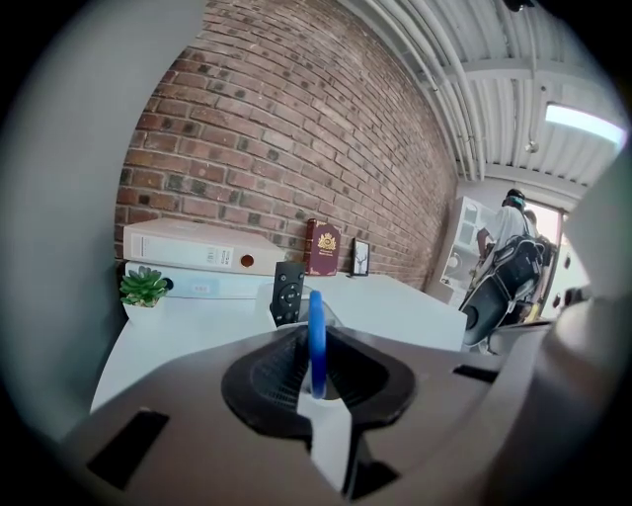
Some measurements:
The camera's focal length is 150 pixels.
Can you tell me which is farther away, the spot at x=422, y=225 or the spot at x=185, y=256?
Answer: the spot at x=422, y=225
The spot at x=443, y=240 vs the spot at x=209, y=175: is the first one nearer the camera? Return a boolean.
Answer: false
Let me know the depth of the spot at x=433, y=174. A rough figure will do.
Answer: 120 centimeters
Could you estimate how far the spot at x=405, y=292 is from the camera? A rough figure will do.
Answer: 76 centimeters
please estimate depth for the spot at x=365, y=263
A rough figure will do.
Answer: 85 centimeters
What's the straight distance from the spot at x=185, y=256 over to the spot at x=433, y=174? A rough figure will do.
Answer: 194 centimeters
